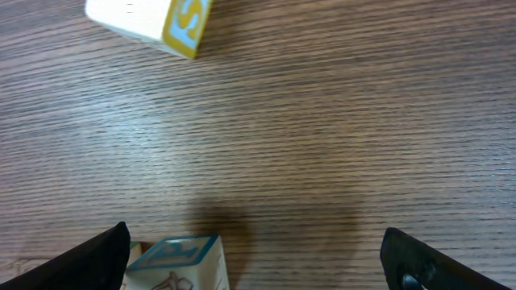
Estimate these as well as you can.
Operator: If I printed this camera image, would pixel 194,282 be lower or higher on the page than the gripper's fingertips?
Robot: Lower
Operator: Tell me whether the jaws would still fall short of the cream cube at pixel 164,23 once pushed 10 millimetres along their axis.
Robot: Yes
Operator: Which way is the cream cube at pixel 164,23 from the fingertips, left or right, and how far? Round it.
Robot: Left 0.03 metres
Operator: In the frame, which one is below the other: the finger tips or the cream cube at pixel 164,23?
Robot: The finger tips
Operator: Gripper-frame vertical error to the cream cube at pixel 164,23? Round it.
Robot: Up 0.07 metres
